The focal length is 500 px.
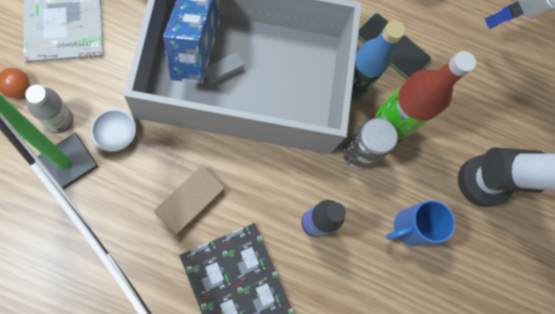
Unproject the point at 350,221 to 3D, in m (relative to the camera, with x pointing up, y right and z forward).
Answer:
(-0.118, 0.134, 0.937)

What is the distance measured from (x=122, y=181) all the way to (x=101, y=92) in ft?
0.59

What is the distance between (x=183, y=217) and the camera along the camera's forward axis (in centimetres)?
86.6

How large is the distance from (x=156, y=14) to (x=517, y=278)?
2.708 ft

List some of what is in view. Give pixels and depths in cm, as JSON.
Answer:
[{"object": "mug", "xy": [427, 221], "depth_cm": 95.3}, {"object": "bottle", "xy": [48, 109], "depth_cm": 80.1}, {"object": "book", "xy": [62, 11], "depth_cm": 94.4}, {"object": "box", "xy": [189, 200], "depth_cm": 87.5}]

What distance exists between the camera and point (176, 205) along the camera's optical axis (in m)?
0.87

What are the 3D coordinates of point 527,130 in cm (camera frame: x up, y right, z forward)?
(5.4, 49.8, 103.4)

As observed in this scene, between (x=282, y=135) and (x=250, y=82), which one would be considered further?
(x=250, y=82)

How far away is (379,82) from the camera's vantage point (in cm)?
101.5

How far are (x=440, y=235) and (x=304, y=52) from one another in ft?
1.41

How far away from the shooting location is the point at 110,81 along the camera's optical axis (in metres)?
0.94

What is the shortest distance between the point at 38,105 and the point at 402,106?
1.968ft

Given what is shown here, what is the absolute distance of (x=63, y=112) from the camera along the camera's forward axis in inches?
33.17

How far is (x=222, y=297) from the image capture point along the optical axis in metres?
0.86

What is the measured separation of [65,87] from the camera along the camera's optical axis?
3.016 ft

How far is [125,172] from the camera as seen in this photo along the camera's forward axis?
2.944ft
